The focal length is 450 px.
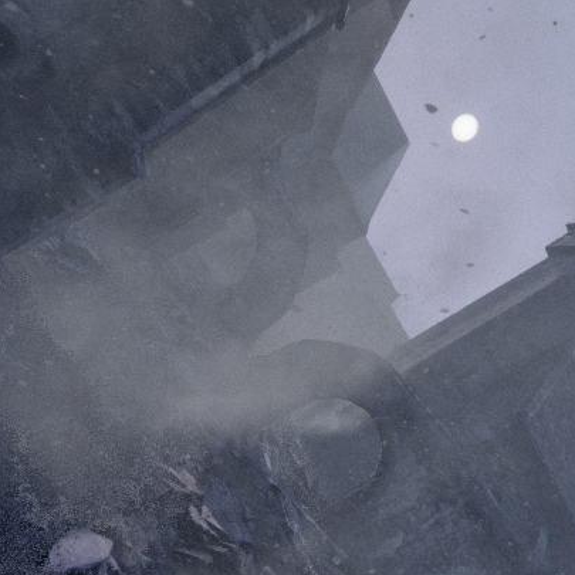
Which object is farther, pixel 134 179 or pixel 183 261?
pixel 183 261

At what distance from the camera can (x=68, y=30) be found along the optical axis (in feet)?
16.8

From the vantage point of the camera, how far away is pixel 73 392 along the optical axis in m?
4.97

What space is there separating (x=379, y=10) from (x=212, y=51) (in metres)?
5.76

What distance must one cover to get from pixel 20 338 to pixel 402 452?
8934 mm

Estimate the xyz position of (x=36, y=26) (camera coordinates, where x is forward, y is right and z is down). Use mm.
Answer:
(4936, -2429, -2503)

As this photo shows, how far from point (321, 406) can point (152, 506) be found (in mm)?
14661

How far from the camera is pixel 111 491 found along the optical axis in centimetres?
479

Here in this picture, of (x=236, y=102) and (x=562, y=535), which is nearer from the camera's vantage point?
(x=236, y=102)

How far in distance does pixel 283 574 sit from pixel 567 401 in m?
14.4

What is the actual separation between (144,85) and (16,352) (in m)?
3.06

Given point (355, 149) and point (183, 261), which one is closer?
point (183, 261)

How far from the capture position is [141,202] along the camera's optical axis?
31.1 feet

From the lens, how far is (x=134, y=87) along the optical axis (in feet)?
16.9

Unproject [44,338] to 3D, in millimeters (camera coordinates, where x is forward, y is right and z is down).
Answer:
(5253, -2710, 608)

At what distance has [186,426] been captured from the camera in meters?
6.76

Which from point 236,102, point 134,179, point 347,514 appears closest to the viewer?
point 134,179

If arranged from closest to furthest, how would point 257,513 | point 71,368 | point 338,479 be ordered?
1. point 71,368
2. point 257,513
3. point 338,479

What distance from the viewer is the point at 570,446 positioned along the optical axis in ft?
51.0

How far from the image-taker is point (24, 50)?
514cm

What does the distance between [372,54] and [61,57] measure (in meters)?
7.38

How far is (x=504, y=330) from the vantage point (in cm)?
1700

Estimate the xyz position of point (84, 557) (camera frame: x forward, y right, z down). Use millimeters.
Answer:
(3690, -1700, 2278)
